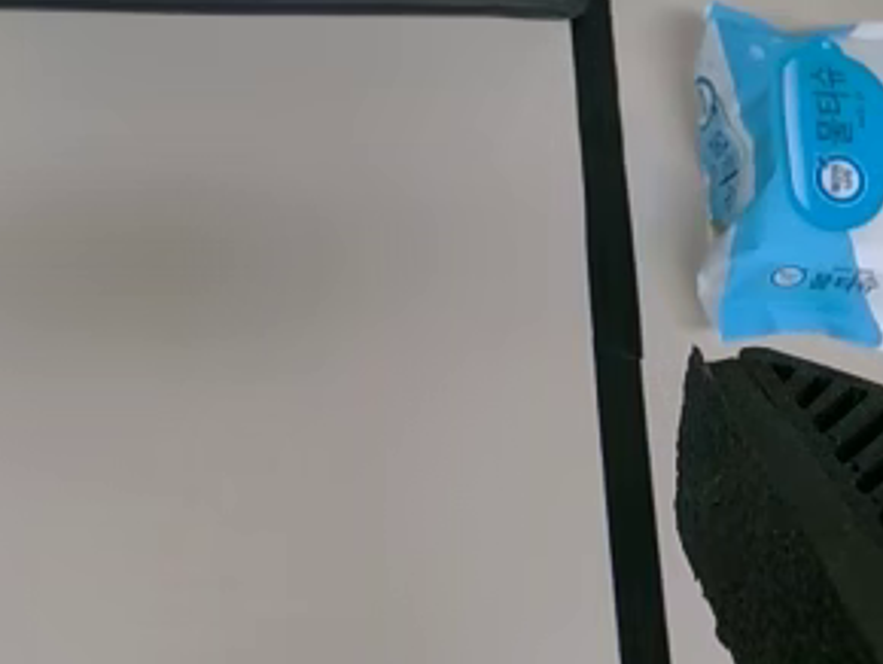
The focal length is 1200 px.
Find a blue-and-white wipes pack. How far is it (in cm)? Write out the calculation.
Position in the image: (823, 236)
Endpoints: (818, 33), (822, 334)
Apparent size = sqrt((822 - 818)^2 + (334 - 33)^2) = 301 px
Real size: about 12.1 cm
Depth = focal length * real size / apparent size = 1200 * 12.1 / 301 = 48.2 cm
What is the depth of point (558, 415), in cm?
46.3
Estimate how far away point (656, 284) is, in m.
0.49
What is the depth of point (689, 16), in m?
0.55
